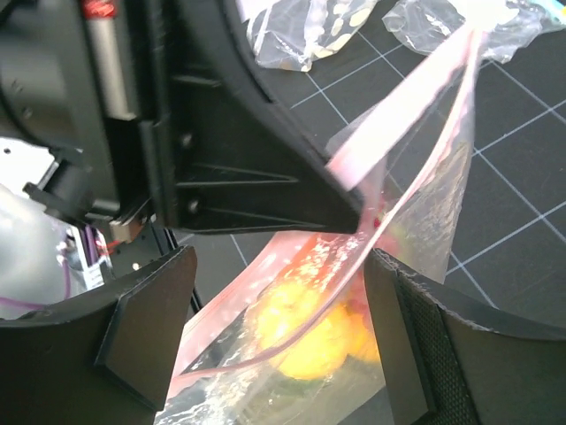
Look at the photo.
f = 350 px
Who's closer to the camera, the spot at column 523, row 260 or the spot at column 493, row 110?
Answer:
The spot at column 523, row 260
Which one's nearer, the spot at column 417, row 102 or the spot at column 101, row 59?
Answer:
The spot at column 101, row 59
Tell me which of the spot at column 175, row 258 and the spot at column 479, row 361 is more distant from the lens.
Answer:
The spot at column 175, row 258
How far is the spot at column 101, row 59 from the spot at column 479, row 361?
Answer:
4.7 inches
